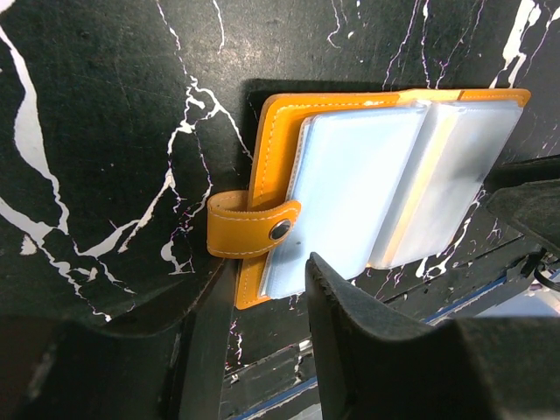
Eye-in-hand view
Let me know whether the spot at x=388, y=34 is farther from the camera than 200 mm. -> no
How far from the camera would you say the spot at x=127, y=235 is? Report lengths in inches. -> 4.7 in
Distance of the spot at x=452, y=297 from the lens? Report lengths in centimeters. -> 32.7 cm
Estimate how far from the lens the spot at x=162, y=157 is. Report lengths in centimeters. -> 11.0 cm
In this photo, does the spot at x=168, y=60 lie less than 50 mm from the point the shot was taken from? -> no
